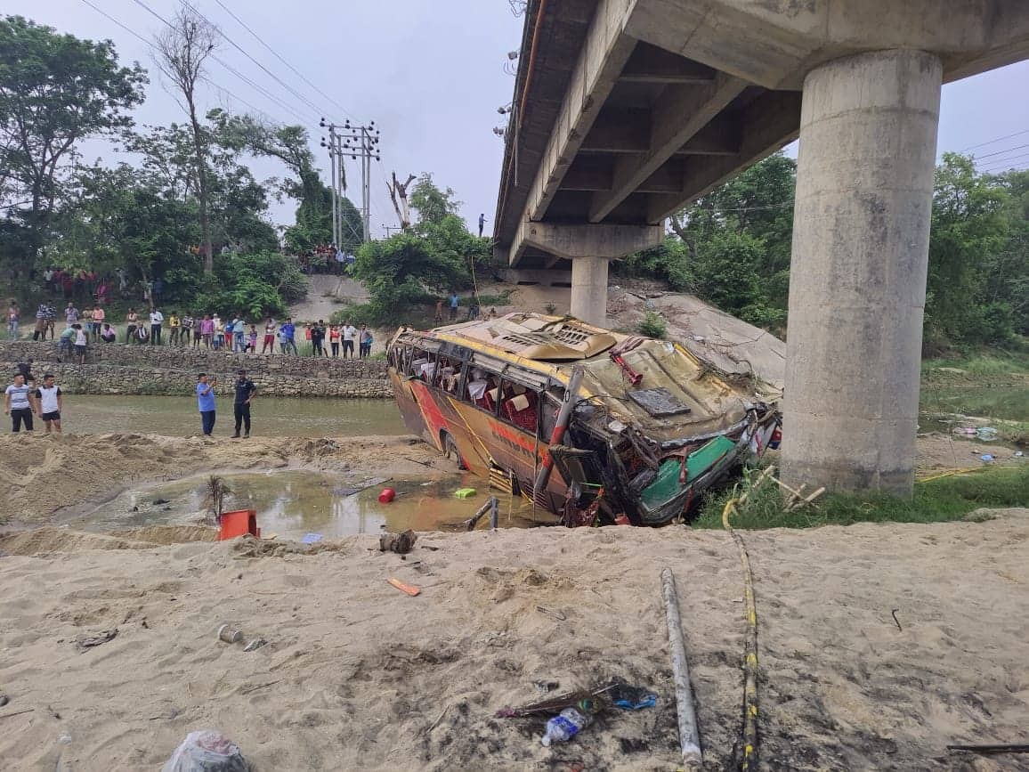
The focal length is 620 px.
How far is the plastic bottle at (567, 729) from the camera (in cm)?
298.0
